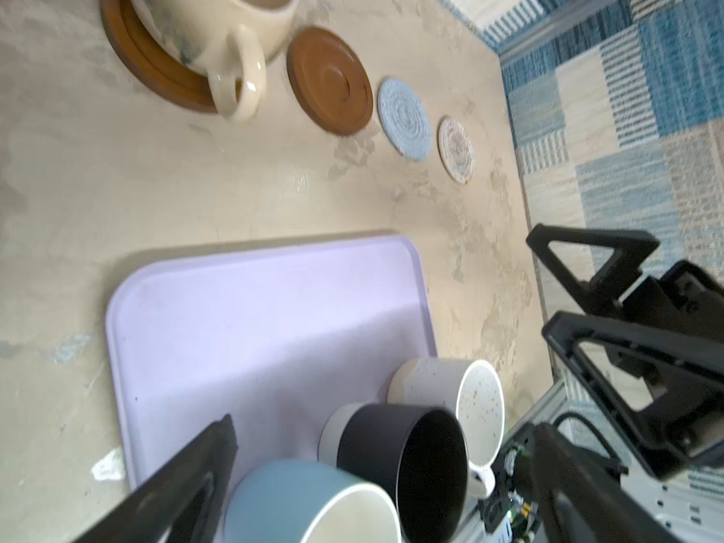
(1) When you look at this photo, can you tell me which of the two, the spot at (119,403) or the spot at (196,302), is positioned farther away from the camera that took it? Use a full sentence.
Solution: Given the spot at (119,403) and the spot at (196,302), the farther one from the lens is the spot at (196,302).
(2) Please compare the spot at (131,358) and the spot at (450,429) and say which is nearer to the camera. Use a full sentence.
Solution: Between the spot at (131,358) and the spot at (450,429), the one more in the foreground is the spot at (131,358).
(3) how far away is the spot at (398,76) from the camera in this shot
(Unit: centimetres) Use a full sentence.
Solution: In camera coordinates, the spot at (398,76) has a depth of 44.5 centimetres.
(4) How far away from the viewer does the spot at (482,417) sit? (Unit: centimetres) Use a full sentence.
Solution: The camera is separated from the spot at (482,417) by 33.9 centimetres.
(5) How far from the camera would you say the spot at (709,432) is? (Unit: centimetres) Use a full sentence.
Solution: In this image, the depth of the spot at (709,432) is roughly 12.5 centimetres.
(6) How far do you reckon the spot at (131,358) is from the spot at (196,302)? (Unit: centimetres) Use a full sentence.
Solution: The distance from the spot at (131,358) to the spot at (196,302) is 4.8 centimetres.
